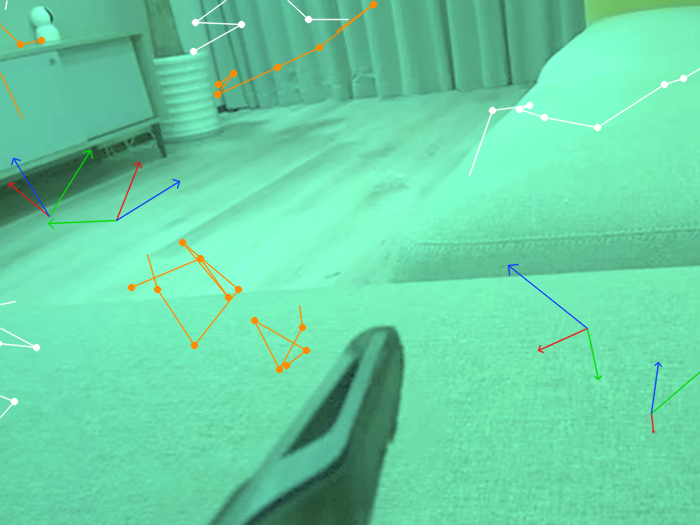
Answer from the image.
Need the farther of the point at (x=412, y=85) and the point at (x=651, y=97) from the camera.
The point at (x=412, y=85) is further.

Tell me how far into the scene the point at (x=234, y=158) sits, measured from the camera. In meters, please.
I'd say 3.15 m.

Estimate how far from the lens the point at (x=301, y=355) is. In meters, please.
About 0.44 m from the camera.

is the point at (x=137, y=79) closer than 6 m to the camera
Yes

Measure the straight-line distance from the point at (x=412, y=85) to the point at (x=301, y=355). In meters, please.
Somewhere around 3.77 m.

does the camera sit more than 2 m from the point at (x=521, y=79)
Yes

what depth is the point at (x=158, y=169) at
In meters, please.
That's 3.14 m.

